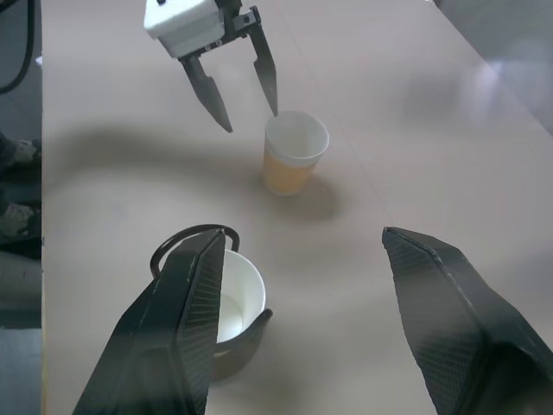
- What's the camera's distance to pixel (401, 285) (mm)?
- 91 millimeters
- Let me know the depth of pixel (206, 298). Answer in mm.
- 78 millimeters
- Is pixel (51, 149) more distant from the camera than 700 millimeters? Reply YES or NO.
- NO
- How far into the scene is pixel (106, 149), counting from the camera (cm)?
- 41.0 centimeters
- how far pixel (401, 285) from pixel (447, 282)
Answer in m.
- 0.022 meters
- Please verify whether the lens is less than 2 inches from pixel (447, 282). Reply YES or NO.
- NO
